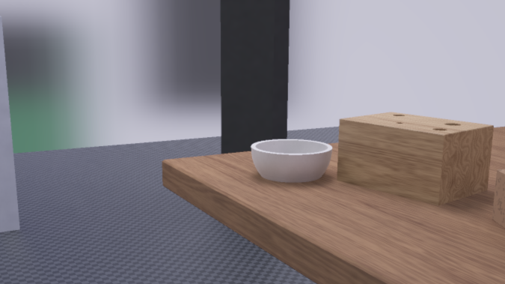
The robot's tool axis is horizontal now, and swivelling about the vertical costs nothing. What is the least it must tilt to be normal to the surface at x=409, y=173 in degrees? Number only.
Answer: 0
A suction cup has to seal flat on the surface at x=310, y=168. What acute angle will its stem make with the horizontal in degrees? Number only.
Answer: 17
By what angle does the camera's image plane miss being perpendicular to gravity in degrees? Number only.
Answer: 80
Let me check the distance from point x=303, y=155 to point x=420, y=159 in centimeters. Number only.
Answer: 10
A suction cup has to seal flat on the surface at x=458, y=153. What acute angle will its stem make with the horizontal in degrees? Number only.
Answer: 0
